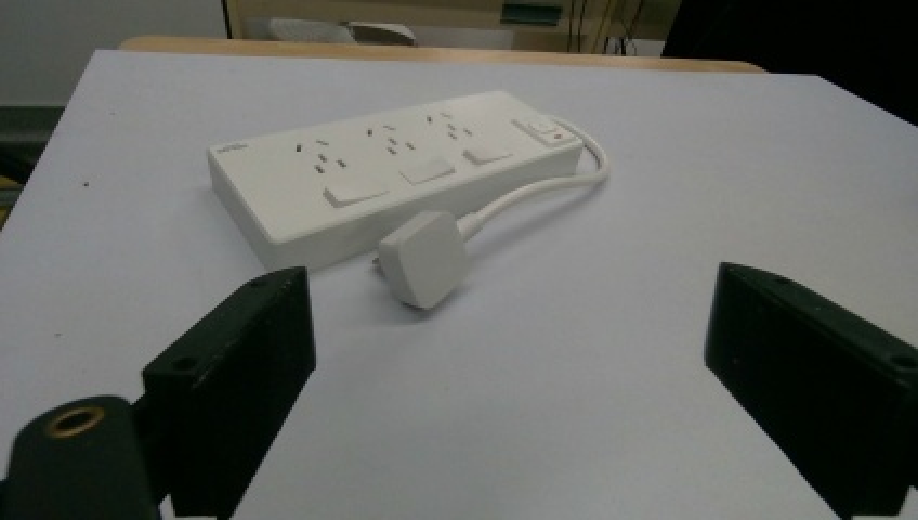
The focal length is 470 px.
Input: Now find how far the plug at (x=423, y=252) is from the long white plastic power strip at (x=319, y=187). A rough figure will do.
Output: ~0.07 metres
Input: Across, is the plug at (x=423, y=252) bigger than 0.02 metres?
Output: Yes.
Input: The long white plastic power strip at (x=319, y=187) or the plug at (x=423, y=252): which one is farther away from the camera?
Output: The long white plastic power strip, by depth.
